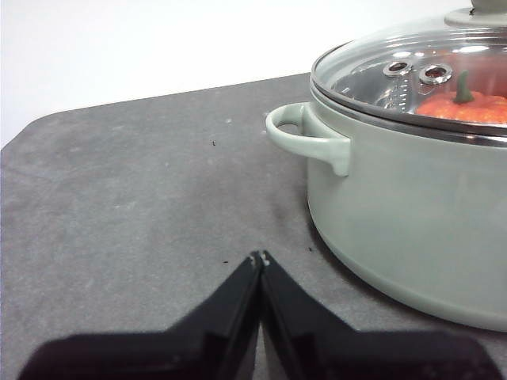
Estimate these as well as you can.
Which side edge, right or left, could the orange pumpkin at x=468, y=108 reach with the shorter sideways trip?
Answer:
Right.
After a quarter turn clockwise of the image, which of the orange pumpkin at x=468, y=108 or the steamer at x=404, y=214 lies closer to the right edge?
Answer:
The orange pumpkin.
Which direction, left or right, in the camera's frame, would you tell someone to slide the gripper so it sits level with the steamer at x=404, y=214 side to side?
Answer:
Right.
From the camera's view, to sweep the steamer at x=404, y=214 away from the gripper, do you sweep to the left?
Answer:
No.
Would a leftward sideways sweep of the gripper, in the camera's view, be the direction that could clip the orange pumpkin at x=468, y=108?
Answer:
No.
